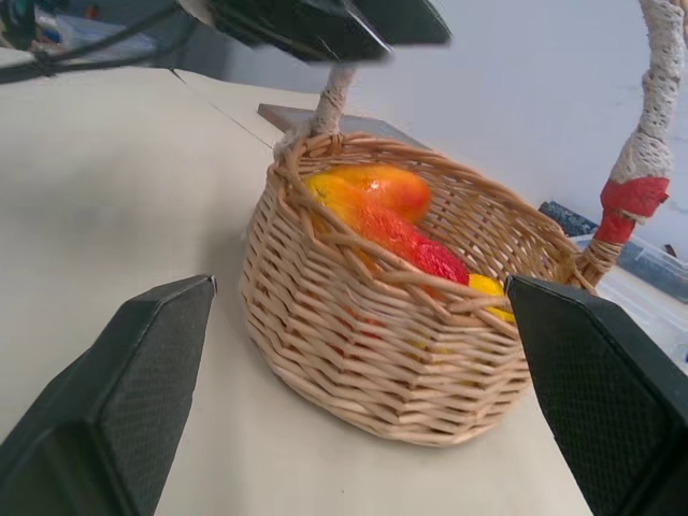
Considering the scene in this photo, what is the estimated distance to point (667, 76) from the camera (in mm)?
180

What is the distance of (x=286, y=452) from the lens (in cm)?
19.6

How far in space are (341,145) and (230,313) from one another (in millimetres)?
139

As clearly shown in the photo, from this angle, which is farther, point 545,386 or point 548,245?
point 548,245

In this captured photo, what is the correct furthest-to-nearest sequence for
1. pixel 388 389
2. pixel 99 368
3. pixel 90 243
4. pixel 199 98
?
pixel 199 98 → pixel 90 243 → pixel 388 389 → pixel 99 368

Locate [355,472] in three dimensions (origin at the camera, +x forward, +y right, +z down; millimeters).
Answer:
(198, 8, 101)

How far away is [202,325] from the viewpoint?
94 mm

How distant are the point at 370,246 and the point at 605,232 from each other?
0.405 feet

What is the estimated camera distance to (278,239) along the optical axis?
0.215 meters

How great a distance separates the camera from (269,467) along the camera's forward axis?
18.7 centimetres

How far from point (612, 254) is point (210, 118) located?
513mm

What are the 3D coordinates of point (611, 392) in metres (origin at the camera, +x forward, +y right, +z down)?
(0.064, 0.042, 0.021)

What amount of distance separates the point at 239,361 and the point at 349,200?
0.110 meters

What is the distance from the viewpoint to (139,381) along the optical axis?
0.063 m

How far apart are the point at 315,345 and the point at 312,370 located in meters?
0.015

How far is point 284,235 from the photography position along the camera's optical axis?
21.1 centimetres

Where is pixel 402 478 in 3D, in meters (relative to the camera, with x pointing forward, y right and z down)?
(0.202, 0.031, 0.107)

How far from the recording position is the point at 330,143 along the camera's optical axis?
29.2 cm

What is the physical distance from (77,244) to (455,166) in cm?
27.7

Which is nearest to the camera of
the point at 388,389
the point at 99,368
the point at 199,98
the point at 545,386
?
the point at 99,368

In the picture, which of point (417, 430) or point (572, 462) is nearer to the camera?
point (572, 462)

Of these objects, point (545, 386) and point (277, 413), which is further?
point (277, 413)

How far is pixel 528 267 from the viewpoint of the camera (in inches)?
12.16
